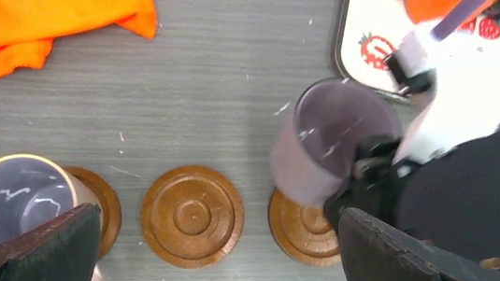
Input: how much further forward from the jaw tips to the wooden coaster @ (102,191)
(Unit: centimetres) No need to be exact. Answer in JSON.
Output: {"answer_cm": 17}
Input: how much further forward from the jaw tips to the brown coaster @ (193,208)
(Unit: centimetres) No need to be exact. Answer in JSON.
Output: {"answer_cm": 16}
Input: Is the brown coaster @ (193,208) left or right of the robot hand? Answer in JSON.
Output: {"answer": "left"}
